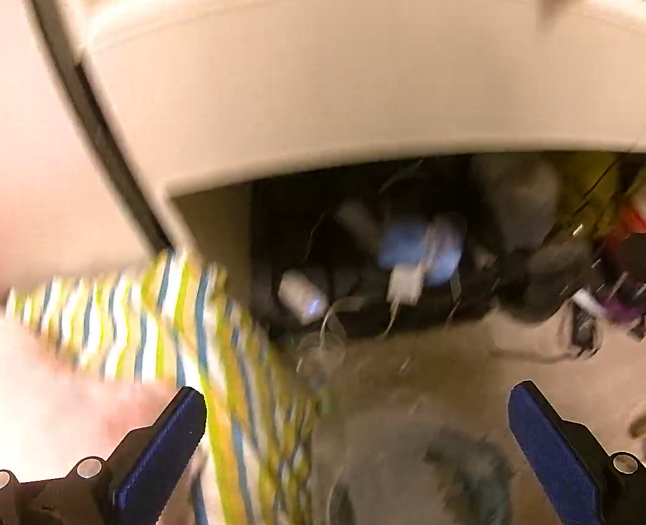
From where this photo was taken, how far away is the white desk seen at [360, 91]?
29.3 cm
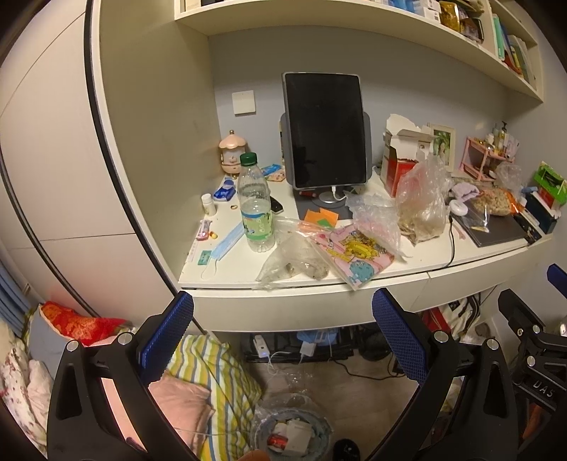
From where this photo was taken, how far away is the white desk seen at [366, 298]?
44.4 cm
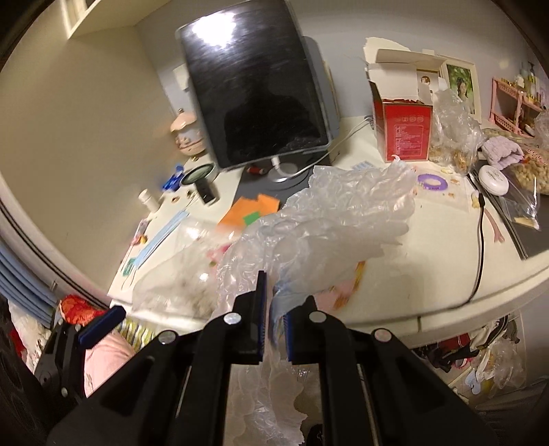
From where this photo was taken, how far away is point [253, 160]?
36.7 cm
